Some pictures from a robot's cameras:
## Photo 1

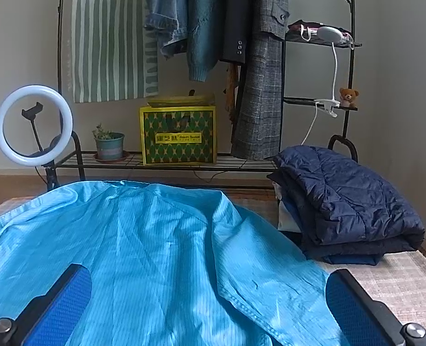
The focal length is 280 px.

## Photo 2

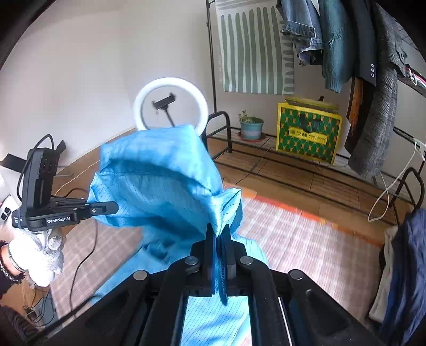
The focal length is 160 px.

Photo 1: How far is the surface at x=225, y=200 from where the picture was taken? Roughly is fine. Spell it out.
six hundred sixty-nine millimetres
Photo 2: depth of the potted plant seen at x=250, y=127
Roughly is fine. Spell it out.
nine hundred seventeen millimetres
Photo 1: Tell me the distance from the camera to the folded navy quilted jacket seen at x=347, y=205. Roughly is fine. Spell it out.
five hundred twenty-nine millimetres
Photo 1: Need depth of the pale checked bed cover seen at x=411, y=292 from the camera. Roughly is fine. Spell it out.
four hundred seventeen millimetres
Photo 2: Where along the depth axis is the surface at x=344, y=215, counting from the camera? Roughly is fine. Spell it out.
seven hundred two millimetres
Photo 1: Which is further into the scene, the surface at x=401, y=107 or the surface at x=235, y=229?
the surface at x=401, y=107
